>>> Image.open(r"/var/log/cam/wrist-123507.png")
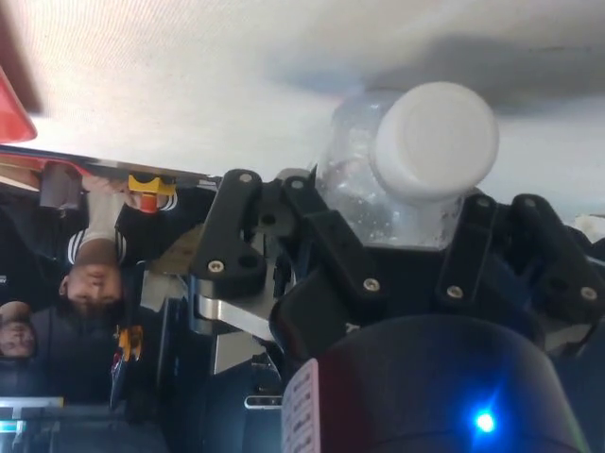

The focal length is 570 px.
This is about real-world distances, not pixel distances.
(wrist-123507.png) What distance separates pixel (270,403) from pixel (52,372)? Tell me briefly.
From pixel (270,403) to pixel (52,372) it is 3.609 m.
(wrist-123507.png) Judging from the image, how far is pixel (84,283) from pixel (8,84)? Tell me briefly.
The straight-line distance between pixel (84,283) and pixel (8,84) is 1.720 m.
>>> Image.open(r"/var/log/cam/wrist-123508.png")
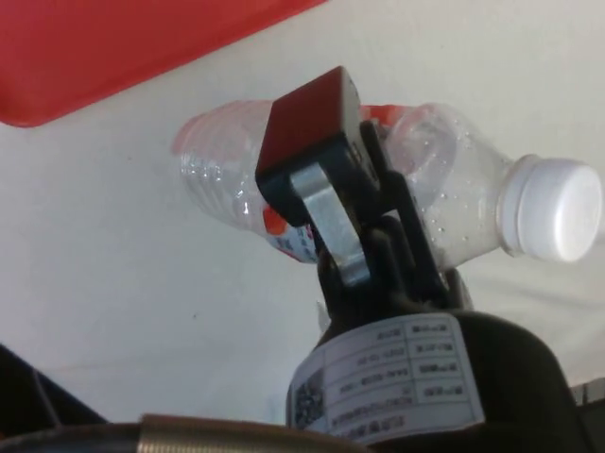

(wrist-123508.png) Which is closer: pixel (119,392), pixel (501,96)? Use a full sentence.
In the depth comparison of pixel (119,392) and pixel (501,96), the closer one is pixel (501,96).
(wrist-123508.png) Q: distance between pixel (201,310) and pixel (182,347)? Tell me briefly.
As the crow flies, pixel (201,310) to pixel (182,347) is 0.078 m.
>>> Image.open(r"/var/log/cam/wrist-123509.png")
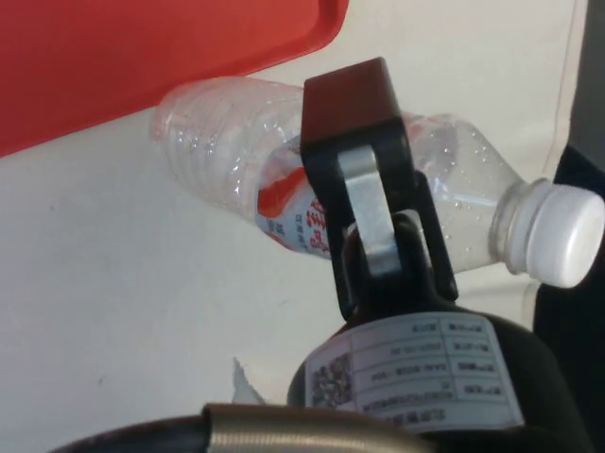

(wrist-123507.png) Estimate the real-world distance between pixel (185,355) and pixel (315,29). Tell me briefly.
distance from pixel (185,355) to pixel (315,29) is roughly 4.045 m
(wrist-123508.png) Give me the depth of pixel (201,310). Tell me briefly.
The camera is separated from pixel (201,310) by 0.700 m.
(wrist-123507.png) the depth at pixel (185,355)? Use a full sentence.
The distance between the camera and pixel (185,355) comes out to 4.029 m.
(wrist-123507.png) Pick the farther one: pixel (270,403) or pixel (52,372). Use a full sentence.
Seen from the camera, of pixel (270,403) and pixel (52,372) the further one is pixel (52,372).
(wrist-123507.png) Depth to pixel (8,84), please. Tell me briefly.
Pixel (8,84) has a depth from the camera of 0.230 m.
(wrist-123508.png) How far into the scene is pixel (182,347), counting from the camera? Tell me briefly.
The image puts pixel (182,347) at a depth of 0.747 m.
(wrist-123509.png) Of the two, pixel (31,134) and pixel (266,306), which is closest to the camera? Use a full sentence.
Of pixel (31,134) and pixel (266,306), the one in front from the camera's view is pixel (31,134).
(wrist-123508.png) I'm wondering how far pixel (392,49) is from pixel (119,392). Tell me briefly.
The straight-line distance between pixel (119,392) and pixel (392,49) is 0.584 m.
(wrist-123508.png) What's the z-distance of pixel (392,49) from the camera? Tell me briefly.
Pixel (392,49) has a depth from the camera of 0.492 m.
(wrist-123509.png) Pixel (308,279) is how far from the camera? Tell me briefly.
Pixel (308,279) is at a depth of 0.670 m.
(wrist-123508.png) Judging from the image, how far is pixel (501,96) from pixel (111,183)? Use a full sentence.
A straight line from pixel (501,96) to pixel (111,183) would be 0.377 m long.
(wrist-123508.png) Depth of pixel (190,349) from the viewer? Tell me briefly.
Pixel (190,349) appears at a camera distance of 0.752 m.
